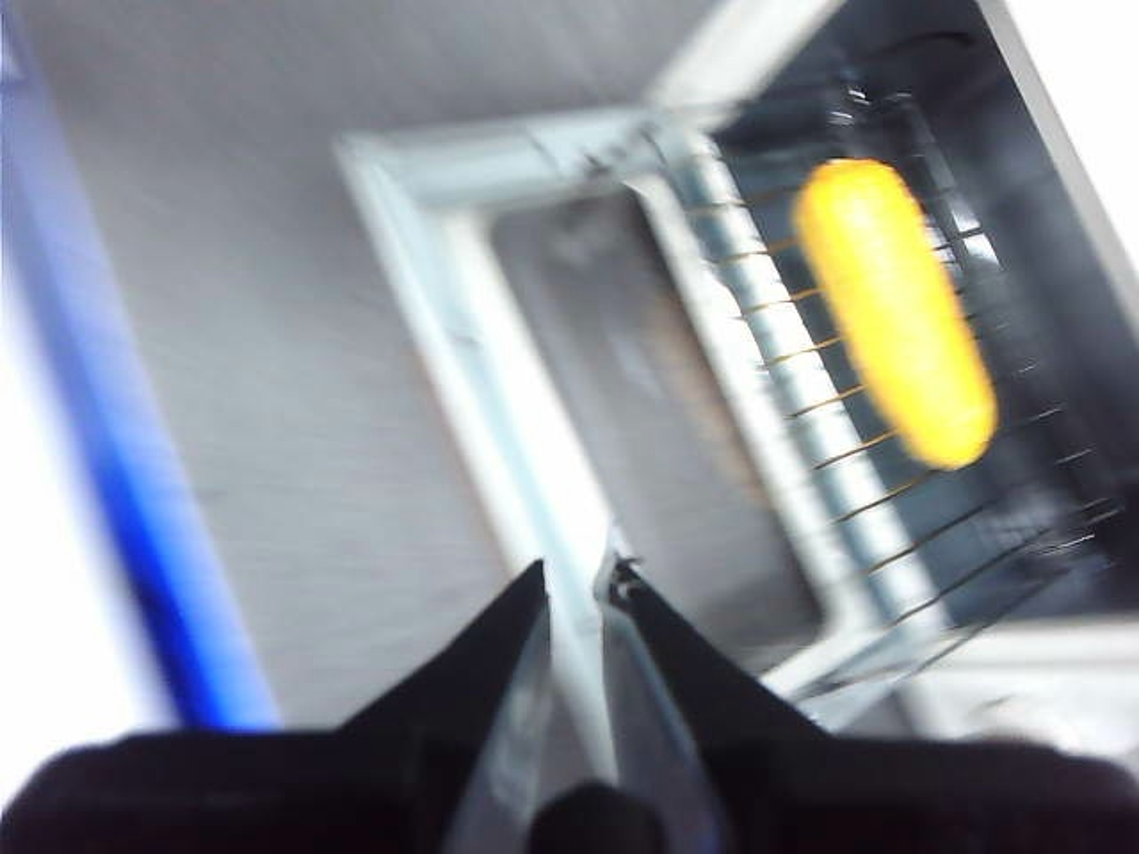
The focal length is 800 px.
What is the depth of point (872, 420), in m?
0.357
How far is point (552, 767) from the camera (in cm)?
33.1
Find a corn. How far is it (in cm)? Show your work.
Location: (896, 330)
Opposite edges: (831, 161), (966, 465)
Apparent size = √((966 - 831)² + (465 - 161)²) = 333 px
Actual size ≈ 13.7 cm
Depth = focal length · actual size / apparent size = 800 · 13.7 / 333 = 32.9 cm
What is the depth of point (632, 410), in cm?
39.3
